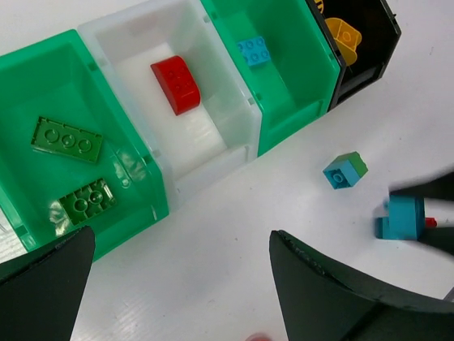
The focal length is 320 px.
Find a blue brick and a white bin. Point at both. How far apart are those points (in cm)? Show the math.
Blue brick: at (253, 49), depth: about 38.3 cm
White bin: at (199, 145), depth: about 37.2 cm
Difference in the image plane: about 13.7 cm
Depth difference = 38.3 - 37.2 = 1.1 cm
Straight-line distance = sqrt(difference in the image plane^2 + depth difference^2) = sqrt(13.7^2 + 1.1^2) = 13.7 cm
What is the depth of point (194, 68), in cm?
35.3
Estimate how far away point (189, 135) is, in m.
0.37
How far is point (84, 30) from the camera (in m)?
0.26
